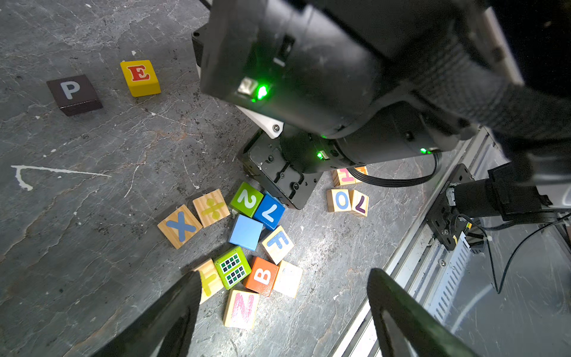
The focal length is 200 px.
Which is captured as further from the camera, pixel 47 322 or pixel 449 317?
pixel 449 317

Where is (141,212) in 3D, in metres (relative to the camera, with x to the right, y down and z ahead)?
(-0.145, 0.039, 0.200)

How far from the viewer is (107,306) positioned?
17.3 centimetres

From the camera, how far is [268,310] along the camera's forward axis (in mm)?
221

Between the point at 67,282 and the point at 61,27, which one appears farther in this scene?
the point at 61,27

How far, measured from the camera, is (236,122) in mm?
267

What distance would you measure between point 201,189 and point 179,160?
40 millimetres

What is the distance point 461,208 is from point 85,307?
1.791ft

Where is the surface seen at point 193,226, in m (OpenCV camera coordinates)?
(-0.093, 0.053, 0.203)

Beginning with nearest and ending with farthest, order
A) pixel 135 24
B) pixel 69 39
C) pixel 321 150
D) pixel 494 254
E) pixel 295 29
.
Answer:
pixel 295 29 → pixel 321 150 → pixel 69 39 → pixel 135 24 → pixel 494 254

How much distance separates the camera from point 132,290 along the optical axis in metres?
0.182

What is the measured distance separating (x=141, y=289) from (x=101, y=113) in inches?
6.80

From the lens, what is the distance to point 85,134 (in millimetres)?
200

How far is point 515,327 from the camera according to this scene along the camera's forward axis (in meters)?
0.374

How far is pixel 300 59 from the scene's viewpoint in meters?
0.059

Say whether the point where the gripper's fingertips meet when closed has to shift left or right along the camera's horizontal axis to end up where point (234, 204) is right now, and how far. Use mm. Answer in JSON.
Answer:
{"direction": "left", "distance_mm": 57}

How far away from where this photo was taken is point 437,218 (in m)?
0.360

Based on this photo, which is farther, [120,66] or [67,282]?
[120,66]

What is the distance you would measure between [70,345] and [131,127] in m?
0.184

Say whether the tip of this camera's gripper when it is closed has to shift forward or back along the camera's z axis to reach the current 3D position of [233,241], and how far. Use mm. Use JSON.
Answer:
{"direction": "forward", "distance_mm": 118}

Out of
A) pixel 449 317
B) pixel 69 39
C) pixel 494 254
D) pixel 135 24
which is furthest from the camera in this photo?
pixel 494 254

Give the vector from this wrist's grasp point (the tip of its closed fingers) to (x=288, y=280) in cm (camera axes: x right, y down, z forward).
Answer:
(0.4, 6.6, 13.1)

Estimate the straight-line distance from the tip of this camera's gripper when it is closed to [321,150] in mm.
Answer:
82

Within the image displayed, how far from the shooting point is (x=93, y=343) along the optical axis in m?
0.165

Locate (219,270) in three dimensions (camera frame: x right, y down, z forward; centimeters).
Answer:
(-6.5, 9.3, 19.7)

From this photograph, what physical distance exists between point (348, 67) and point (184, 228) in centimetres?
20.0

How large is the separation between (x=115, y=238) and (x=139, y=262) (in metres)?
0.031
